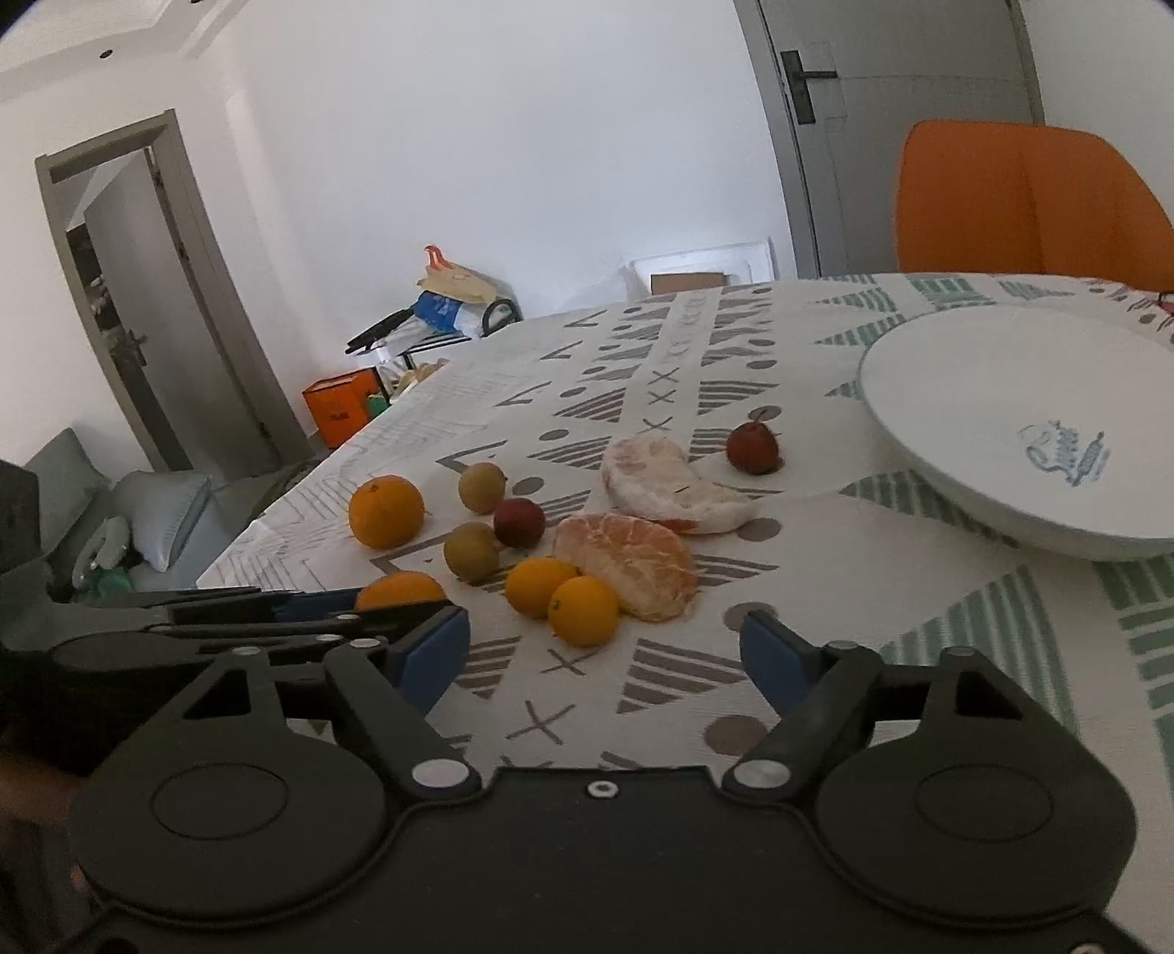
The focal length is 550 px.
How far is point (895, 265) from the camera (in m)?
1.403
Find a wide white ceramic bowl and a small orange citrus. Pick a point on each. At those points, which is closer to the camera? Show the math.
Wide white ceramic bowl: at (1037, 419), depth ≈ 21.2 cm
Small orange citrus: at (585, 607), depth ≈ 18.9 cm
Comparison: 18.9 < 21.2
Answer: small orange citrus
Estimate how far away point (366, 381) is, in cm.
222.3
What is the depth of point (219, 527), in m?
1.314
